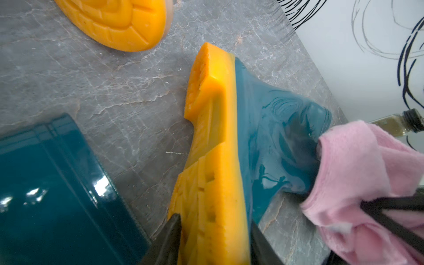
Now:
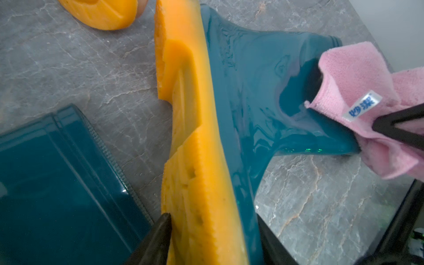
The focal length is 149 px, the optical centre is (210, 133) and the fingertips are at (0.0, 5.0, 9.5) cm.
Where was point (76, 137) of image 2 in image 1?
[72, 146]
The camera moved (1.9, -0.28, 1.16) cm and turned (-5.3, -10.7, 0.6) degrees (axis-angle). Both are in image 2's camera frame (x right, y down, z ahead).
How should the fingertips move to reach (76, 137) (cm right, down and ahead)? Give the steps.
Match in image 1: (72, 146)
Lens distortion: small
Corrected for the turn = (72, 146) rotated by (5.3, 10.7, -0.6) degrees = (117, 132)
Disparity in x = 117 − 76 = 41 px
Pixels from centre = 117 − 210 = -93 px
Depth = (focal length × move right − pixels from centre × move ahead) / disparity = (149 × 1.9 − (-93) × 1.16) / 41 = (283.1 − (-107.88)) / 41 = 390.98 / 41 = 9.5 cm
Right of the camera = (x − centre x) × depth / focal length = (76 − 210) × 9.5 / 149 = -8.5 cm
Down from the camera = (y − centre y) × depth / focal length = (137 − 133) × 9.5 / 149 = 0.3 cm
From the fingertips = (right, down, depth) − fingertips = (-8.5, 0.3, 9.5) − (0.0, 5.0, 9.5) = (-8.5, -4.7, 0.0) cm
If I closed now, would that point be between the fingertips? no
